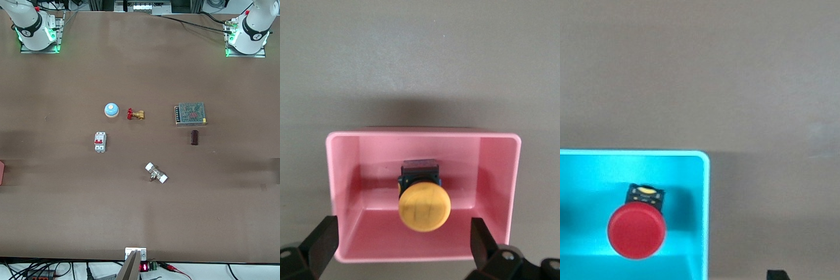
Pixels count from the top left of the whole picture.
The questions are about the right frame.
To grasp the red cap near (x=635, y=229), the gripper must open about 4 centimeters.
